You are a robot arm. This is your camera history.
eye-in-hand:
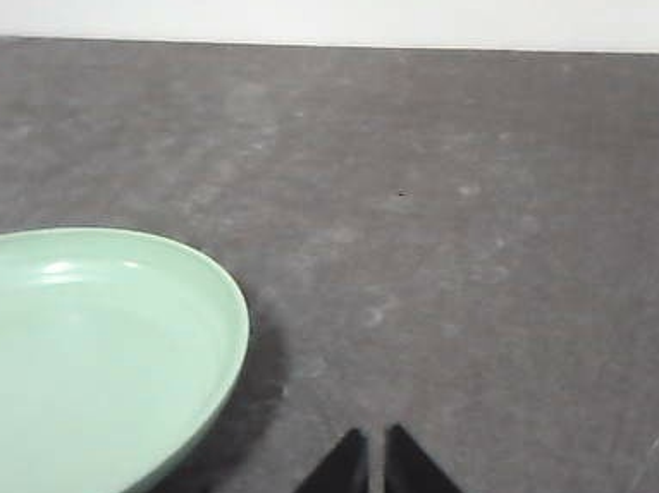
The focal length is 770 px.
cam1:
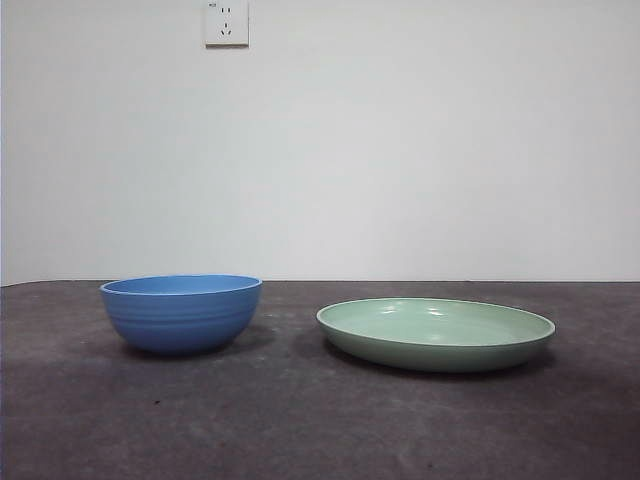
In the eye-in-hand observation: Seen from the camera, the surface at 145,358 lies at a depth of 34 centimetres.
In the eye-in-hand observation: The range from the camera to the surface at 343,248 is 42 centimetres.
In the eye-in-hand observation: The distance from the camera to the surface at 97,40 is 78 centimetres.
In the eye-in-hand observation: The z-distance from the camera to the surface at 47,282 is 39 centimetres.
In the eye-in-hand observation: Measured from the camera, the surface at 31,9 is 79 centimetres away.
